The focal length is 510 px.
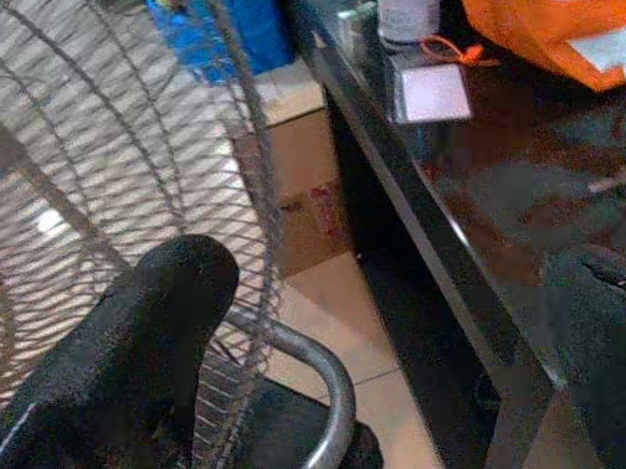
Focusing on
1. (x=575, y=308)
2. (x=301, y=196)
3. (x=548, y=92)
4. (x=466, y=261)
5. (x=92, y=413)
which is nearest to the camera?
(x=92, y=413)

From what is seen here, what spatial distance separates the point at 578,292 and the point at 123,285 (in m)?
0.07

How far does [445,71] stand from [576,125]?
0.13m

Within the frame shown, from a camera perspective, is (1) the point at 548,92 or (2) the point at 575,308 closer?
(2) the point at 575,308

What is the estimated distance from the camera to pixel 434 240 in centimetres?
38.7

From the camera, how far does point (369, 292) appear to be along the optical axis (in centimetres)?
94.7

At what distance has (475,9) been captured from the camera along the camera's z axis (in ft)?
1.37

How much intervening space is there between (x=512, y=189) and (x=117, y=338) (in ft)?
1.08

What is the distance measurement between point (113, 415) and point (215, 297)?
34mm

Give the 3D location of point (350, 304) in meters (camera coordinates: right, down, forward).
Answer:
(0.072, 0.134, 0.958)

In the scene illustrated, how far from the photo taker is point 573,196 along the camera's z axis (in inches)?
13.04

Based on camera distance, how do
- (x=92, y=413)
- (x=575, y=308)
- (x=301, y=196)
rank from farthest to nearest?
(x=301, y=196) → (x=575, y=308) → (x=92, y=413)

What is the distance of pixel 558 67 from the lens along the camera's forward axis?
384mm

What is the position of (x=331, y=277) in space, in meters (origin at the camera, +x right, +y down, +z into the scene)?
(0.036, 0.086, 1.005)

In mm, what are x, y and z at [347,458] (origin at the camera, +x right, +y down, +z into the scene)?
(27, 173, 391)

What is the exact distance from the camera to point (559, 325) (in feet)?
0.30

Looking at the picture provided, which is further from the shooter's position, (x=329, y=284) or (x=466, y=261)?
(x=329, y=284)

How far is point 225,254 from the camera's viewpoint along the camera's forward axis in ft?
0.32

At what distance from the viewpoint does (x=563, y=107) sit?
389 mm

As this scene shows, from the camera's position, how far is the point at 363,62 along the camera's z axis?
1.637 ft

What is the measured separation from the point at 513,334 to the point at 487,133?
0.559 feet

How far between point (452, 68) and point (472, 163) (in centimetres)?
12.3

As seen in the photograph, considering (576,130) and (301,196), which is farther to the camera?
(301,196)
